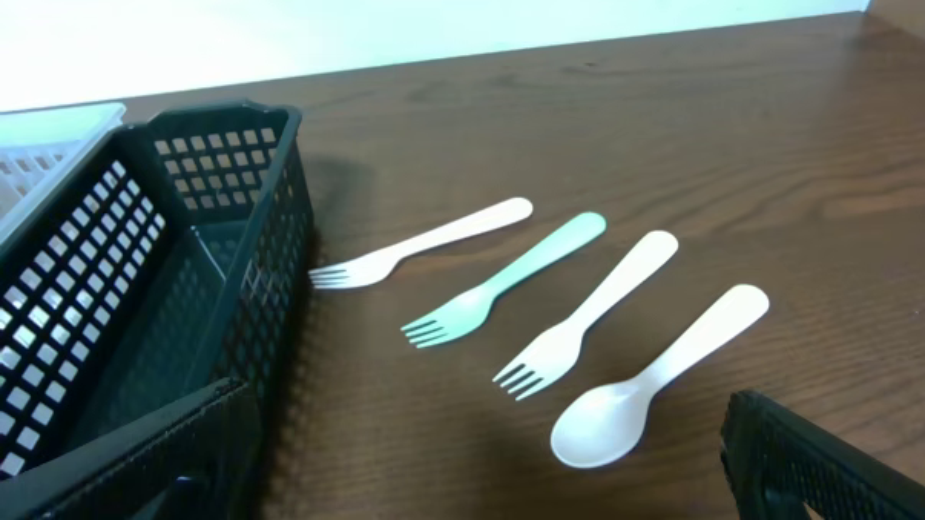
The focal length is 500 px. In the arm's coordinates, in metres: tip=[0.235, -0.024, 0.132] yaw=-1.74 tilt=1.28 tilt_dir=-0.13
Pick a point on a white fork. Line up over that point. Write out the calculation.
White fork: pixel (543, 361)
Spot straight below the gripper: below the image
Gap right in the image ≈ 0.014 m
Gap up in the image ≈ 0.111 m
Image right, in the arm's axes = (cos(yaw), sin(yaw)) = (cos(-1.74), sin(-1.74)) = (-0.168, -0.986)
Image up, in the arm's axes = (-sin(yaw), cos(yaw)) = (0.986, -0.168)
Move = gap right · image right + gap up · image up = 0.014 · (-0.168, -0.986) + 0.111 · (0.986, -0.168) = (0.107, -0.032) m
Target = tip + move = (0.235, -0.024) + (0.107, -0.032) = (0.342, -0.056) m
Distance to move = √(0.107² + (-0.032)²) = 0.112 m
Lined up already (within 0.02 m)? 0.112 ≥ 0.02, so no
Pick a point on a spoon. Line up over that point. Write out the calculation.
Spoon: pixel (599, 428)
Spot straight below the gripper: below the image
Gap right in the image ≈ 0.038 m
Gap up in the image ≈ 0.071 m
Image right, in the arm's axes = (cos(yaw), sin(yaw)) = (cos(-1.74), sin(-1.74)) = (-0.168, -0.986)
Image up, in the arm's axes = (-sin(yaw), cos(yaw)) = (0.986, -0.168)
Move = gap right · image right + gap up · image up = 0.038 · (-0.168, -0.986) + 0.071 · (0.986, -0.168) = (0.064, -0.049) m
Target = tip + move = (0.235, -0.024) + (0.064, -0.049) = (0.299, -0.073) m
Distance to move = √(0.064² + (-0.049)²) = 0.081 m
Lined up already (within 0.02 m)? 0.081 ≥ 0.02, so no
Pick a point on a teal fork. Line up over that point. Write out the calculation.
Teal fork: pixel (457, 318)
Spot straight below the gripper: below the image
Gap right in the image ≈ -0.035 m
Gap up in the image ≈ 0.143 m
Image right, in the arm's axes = (cos(yaw), sin(yaw)) = (cos(-1.74), sin(-1.74)) = (-0.168, -0.986)
Image up, in the arm's axes = (-sin(yaw), cos(yaw)) = (0.986, -0.168)
Move = gap right · image right + gap up · image up = -0.035 · (-0.168, -0.986) + 0.143 · (0.986, -0.168) = (0.147, 0.010) m
Target = tip + move = (0.235, -0.024) + (0.147, 0.010) = (0.382, -0.014) m
Distance to move = √(0.147² + 0.010²) = 0.147 m
Lined up already (within 0.02 m)? 0.147 ≥ 0.02, so no
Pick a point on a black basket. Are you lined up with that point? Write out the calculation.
Black basket: pixel (155, 256)
Spot straight below the gripper: below the image
Gap right in the image ≈ -0.242 m
Gap up in the image ≈ 0.195 m
Image right, in the arm's axes = (cos(yaw), sin(yaw)) = (cos(-1.74), sin(-1.74)) = (-0.168, -0.986)
Image up, in the arm's axes = (-sin(yaw), cos(yaw)) = (0.986, -0.168)
Move = gap right · image right + gap up · image up = -0.242 · (-0.168, -0.986) + 0.195 · (0.986, -0.168) = (0.233, 0.206) m
Target = tip + move = (0.235, -0.024) + (0.233, 0.206) = (0.468, 0.182) m
Distance to move = √(0.233² + 0.206²) = 0.311 m
Lined up (within 0.02 m)? 0.311 ≥ 0.02, so no
